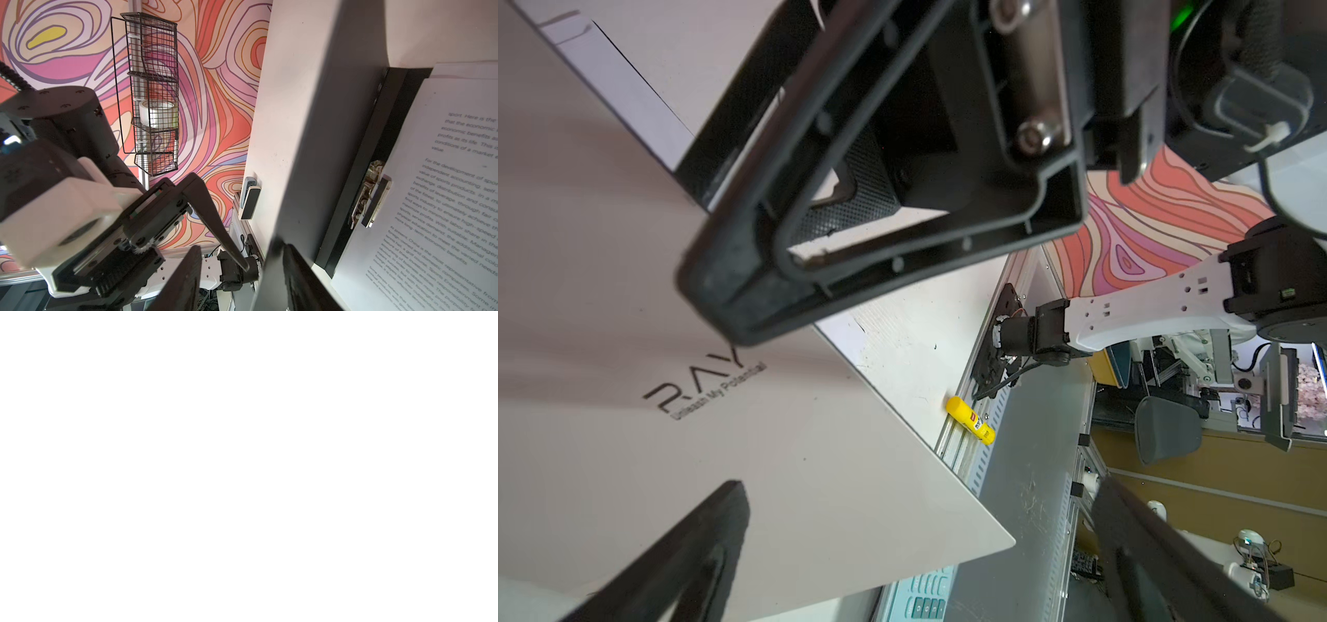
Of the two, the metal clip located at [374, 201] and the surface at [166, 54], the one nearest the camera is the metal clip located at [374, 201].
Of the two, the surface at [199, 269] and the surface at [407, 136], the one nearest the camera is the surface at [199, 269].
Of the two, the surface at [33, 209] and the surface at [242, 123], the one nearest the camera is the surface at [33, 209].
